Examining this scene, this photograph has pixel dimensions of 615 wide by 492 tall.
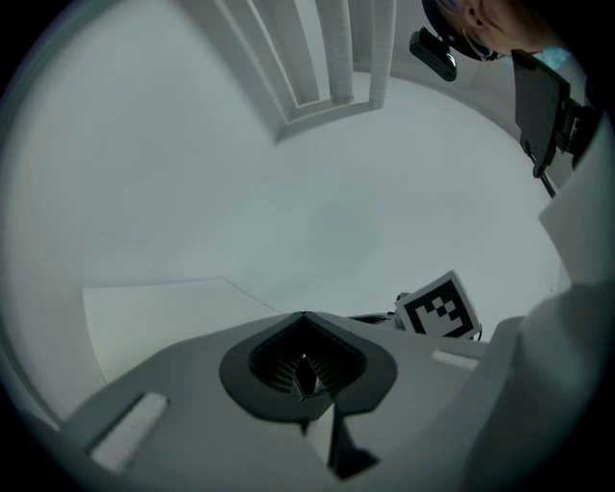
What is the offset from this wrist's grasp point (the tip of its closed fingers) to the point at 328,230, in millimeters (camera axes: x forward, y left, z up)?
(510, -83, 116)

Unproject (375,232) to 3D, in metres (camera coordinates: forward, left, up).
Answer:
(0.576, -0.287, 0.053)

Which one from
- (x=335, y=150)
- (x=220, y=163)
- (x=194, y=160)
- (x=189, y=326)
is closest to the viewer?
(x=189, y=326)

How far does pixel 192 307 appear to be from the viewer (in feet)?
1.25

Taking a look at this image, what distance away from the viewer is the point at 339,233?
0.61 m

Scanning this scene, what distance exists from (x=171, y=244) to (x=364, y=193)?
0.80m

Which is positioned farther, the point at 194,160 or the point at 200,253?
the point at 200,253

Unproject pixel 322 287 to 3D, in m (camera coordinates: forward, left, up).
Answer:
(0.598, -0.065, -0.183)

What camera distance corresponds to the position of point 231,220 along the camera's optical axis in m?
0.66

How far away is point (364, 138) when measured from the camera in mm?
632

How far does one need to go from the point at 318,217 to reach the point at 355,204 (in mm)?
172

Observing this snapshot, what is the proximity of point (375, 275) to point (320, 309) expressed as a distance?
0.893 feet

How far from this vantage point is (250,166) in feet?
2.12

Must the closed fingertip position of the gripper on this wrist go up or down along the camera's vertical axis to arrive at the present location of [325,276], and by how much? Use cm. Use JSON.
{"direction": "down", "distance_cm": 8.1}

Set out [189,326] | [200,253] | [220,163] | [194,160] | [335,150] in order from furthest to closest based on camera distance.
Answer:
[335,150] > [200,253] > [220,163] > [194,160] > [189,326]

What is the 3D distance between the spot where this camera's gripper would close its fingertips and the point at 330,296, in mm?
512

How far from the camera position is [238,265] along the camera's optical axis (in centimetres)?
69.5

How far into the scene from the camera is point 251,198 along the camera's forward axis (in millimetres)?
724

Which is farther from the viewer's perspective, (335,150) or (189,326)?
(335,150)

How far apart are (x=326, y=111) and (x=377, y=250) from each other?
0.87 meters

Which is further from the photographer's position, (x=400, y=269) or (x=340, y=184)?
(x=340, y=184)

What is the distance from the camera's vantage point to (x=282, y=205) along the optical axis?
681 mm

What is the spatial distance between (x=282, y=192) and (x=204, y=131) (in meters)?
0.43

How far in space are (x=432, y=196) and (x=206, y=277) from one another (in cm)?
112.8

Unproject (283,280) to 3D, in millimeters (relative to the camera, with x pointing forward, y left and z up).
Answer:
(638, 104, -160)

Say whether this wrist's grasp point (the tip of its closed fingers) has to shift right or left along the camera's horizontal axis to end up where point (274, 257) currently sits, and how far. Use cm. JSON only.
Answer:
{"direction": "left", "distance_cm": 15.9}

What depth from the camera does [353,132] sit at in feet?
2.13
